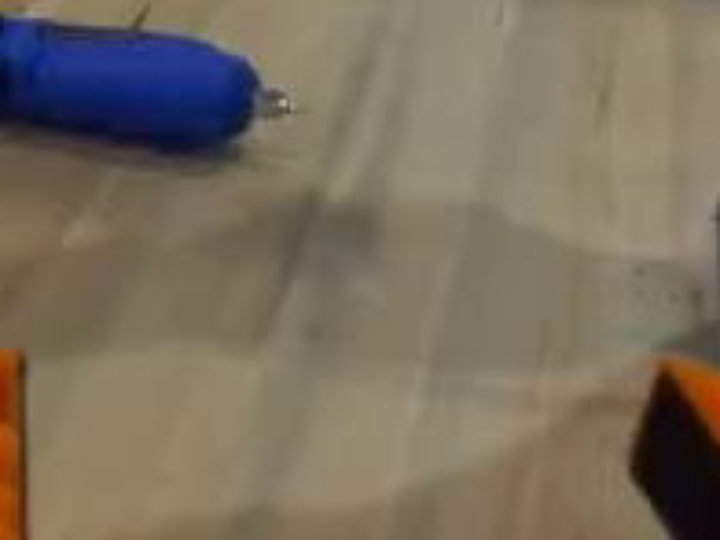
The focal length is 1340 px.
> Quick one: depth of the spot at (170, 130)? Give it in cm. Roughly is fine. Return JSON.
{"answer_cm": 56}
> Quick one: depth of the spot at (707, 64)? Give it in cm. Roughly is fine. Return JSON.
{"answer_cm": 73}
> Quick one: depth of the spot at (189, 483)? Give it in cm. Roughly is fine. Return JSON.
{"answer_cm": 41}
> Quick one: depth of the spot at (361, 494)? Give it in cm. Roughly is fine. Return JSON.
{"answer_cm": 42}
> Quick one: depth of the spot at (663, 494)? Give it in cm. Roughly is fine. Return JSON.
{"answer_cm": 20}
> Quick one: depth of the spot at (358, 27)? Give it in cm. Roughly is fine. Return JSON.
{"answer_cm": 71}
